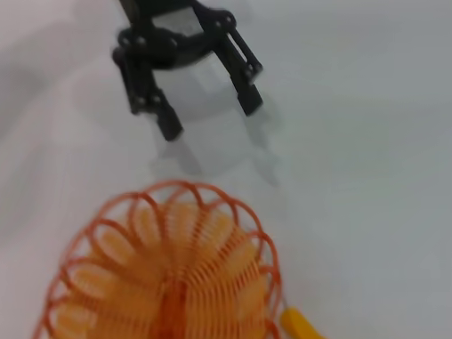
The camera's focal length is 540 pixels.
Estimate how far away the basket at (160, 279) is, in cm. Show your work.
True span ≈ 14.2 cm
Edge pixels: (58, 272), (278, 272)
Span in the image = 278 - 58 = 220 px
Depth = focal length * true span / span in the image = 540 * 14.2 / 220 = 34.9 cm
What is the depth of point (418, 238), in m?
0.407
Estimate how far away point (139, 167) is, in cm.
41.6
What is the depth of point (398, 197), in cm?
43.2
